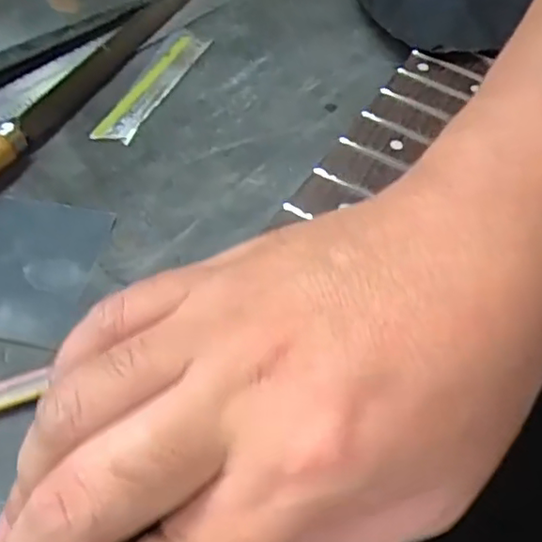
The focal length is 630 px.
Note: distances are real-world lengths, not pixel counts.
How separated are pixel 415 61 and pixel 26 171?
0.204 meters

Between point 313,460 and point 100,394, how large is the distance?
0.051 meters

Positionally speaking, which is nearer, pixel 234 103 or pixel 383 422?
pixel 383 422

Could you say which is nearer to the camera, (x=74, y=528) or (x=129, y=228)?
(x=74, y=528)

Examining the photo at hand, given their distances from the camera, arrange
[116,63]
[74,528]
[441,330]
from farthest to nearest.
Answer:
[116,63], [441,330], [74,528]

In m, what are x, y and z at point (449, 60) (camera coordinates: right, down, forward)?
(0.092, -0.109, 0.323)

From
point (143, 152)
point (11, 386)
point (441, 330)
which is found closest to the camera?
point (441, 330)

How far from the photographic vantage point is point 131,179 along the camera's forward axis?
302 mm

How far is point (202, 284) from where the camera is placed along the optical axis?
0.173m

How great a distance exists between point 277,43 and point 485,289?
259 millimetres

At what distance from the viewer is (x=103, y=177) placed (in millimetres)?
302

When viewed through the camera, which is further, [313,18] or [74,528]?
[313,18]

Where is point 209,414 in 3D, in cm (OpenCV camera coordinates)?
(-1.4, 3.3, 14.3)

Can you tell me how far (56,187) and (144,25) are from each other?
5.49 inches

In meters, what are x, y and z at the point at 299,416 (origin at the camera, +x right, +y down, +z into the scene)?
(0.006, 0.033, 0.141)

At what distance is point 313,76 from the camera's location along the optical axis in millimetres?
352

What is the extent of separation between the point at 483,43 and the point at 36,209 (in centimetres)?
27.6

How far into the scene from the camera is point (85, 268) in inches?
10.59

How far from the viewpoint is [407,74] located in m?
0.318

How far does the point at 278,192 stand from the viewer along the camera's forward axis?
11.89 inches

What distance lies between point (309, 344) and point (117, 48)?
0.262 m

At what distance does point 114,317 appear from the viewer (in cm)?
16.8

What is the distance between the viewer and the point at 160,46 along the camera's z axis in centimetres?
36.9
